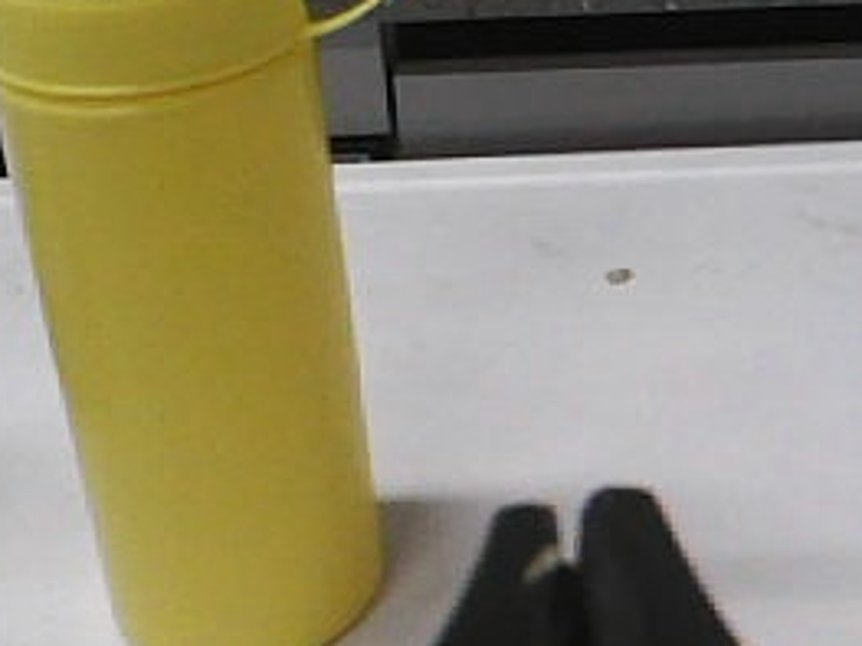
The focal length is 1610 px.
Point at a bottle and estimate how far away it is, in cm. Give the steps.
Location: (142, 11)
Opposite edges: (26, 233), (328, 173)
Size in pixels = sqrt((328 - 26)**2 + (233 - 173)**2) = 308 px
Actual size ~ 6.0 cm
Distance from the camera = focal length * actual size / size in pixels = 1610 * 6.0 / 308 = 31.4 cm
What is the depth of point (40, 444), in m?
0.453
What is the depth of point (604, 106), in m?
0.604
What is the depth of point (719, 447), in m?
0.434
